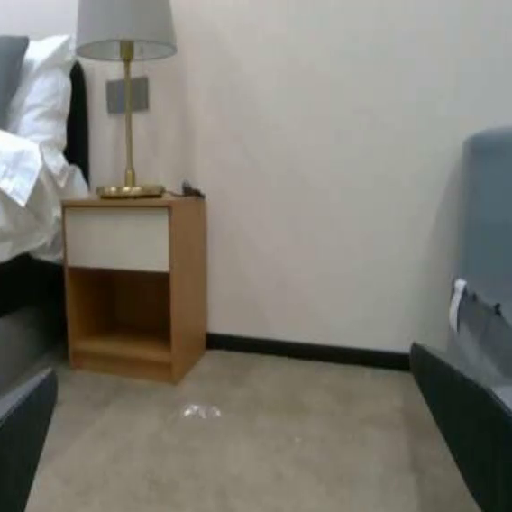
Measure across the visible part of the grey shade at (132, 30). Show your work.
Real span ≈ 29.1 cm
Endpoints: (77, 30), (174, 30)
Apparent span = 174 − 77 = 97 px
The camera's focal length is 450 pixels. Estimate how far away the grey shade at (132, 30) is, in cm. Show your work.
Distance from the camera = focal length × real span / apparent span = 450 × 29.1 / 97 = 135.0 cm
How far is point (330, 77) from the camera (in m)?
1.42
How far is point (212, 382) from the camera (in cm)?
143.2
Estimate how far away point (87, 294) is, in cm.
158.6
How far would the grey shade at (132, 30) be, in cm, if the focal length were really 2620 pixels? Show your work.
Distance from the camera = focal length × real span / apparent span = 2620 × 29.1 / 97 = 786.0 cm
